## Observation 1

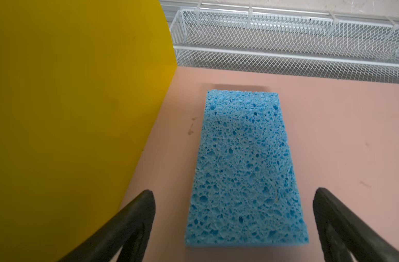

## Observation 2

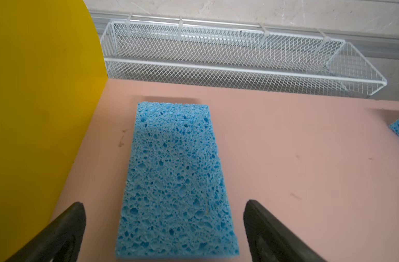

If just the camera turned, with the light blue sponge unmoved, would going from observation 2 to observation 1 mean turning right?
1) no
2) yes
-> 1)
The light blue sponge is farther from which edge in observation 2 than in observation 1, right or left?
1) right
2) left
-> 1)
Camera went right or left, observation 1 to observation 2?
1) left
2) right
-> 2)
